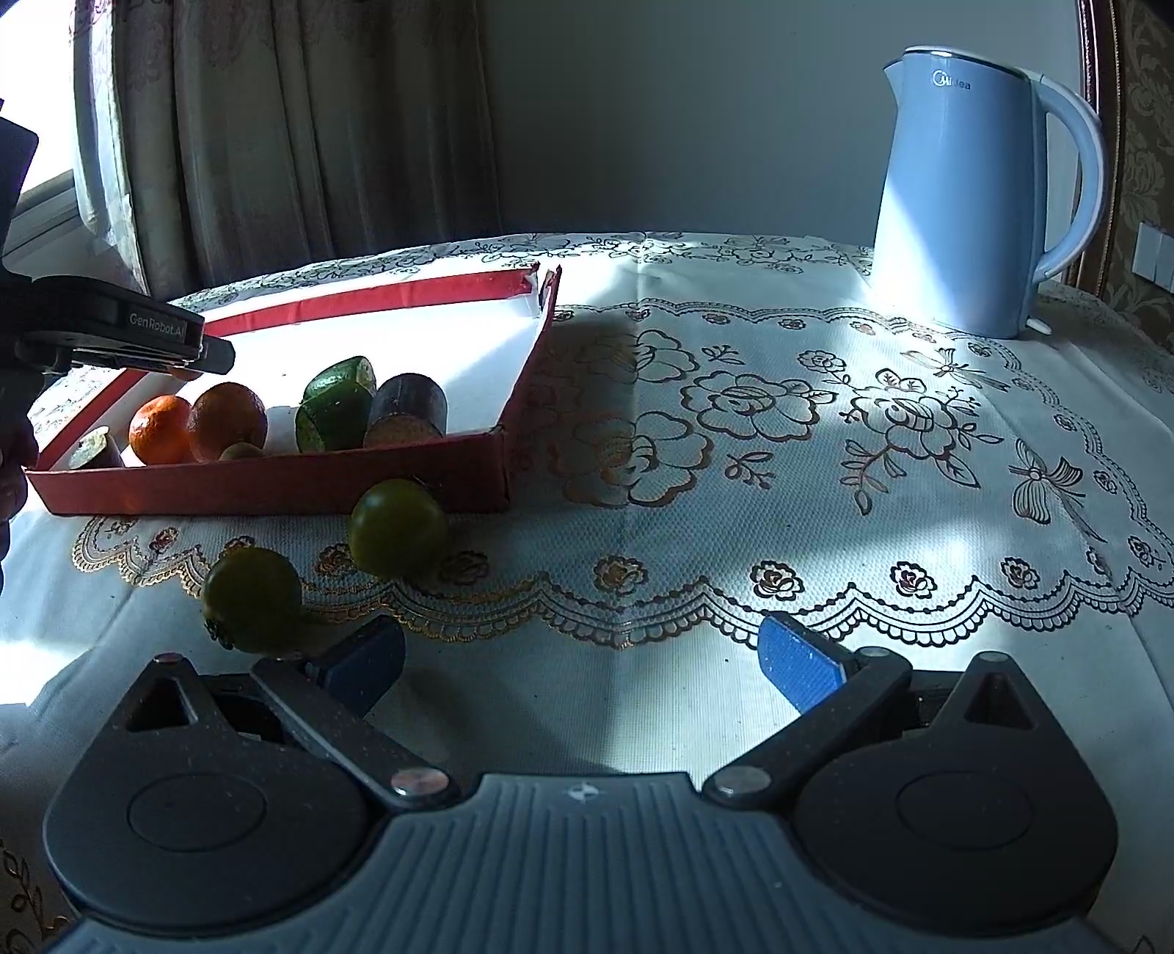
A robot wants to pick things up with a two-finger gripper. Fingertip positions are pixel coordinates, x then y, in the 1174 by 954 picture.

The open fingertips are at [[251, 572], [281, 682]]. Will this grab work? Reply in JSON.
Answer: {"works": true}

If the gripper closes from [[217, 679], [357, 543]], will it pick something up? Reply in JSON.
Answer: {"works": false, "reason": "blocked"}

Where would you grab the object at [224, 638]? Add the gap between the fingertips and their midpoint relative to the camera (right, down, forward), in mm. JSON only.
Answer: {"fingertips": [[187, 658], [349, 583]], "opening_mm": 67, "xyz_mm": [-106, 45, 160]}

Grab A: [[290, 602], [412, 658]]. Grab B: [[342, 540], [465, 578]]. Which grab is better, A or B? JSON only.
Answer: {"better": "B", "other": "misses"}

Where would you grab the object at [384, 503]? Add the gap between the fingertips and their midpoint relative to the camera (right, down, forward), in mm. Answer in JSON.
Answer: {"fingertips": [[326, 553], [492, 545]], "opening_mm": 63, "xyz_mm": [-61, 21, 184]}

